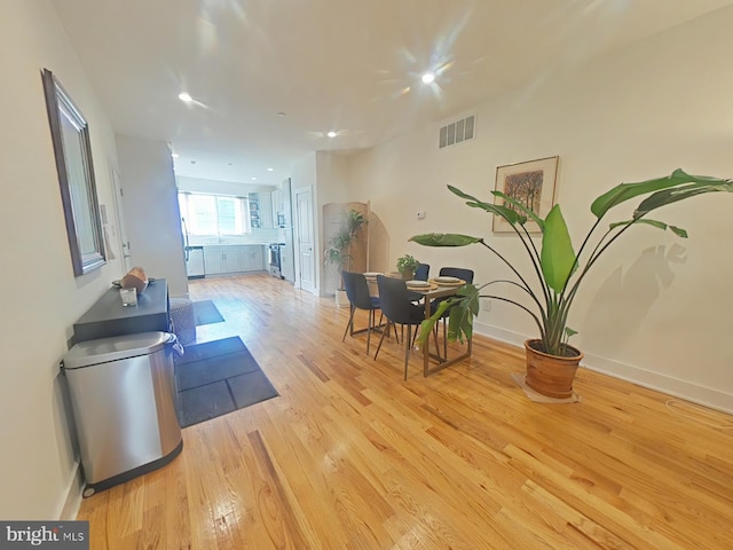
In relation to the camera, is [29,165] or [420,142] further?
[420,142]

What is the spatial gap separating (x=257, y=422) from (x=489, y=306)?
2.85 m

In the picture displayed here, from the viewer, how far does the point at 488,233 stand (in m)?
3.37

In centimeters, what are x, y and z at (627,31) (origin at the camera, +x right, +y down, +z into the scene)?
(201, -188, 214)

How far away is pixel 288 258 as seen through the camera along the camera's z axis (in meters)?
6.91

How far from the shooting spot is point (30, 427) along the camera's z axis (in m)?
1.07

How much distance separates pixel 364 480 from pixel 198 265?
25.2 ft

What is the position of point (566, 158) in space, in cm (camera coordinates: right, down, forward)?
(196, -114, 272)

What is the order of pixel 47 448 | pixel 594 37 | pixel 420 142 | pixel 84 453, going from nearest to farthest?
1. pixel 47 448
2. pixel 84 453
3. pixel 594 37
4. pixel 420 142

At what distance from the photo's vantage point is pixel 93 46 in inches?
86.3

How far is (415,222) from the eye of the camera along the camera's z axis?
433 centimetres

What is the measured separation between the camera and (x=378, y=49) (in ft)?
7.47

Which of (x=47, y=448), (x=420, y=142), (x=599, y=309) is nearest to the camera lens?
(x=47, y=448)

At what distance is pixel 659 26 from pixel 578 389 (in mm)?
2881

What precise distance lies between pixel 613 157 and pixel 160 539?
397cm

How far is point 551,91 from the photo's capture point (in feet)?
9.08

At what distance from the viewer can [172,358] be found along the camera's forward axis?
5.55 feet

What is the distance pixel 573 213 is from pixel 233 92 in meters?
3.67

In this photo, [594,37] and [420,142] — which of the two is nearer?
[594,37]

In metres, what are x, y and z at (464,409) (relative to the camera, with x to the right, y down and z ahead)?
(0.73, 1.01, 2.08)

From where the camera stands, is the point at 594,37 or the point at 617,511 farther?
the point at 594,37

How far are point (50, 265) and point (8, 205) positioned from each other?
41 cm

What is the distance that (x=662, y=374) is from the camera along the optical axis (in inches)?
91.0
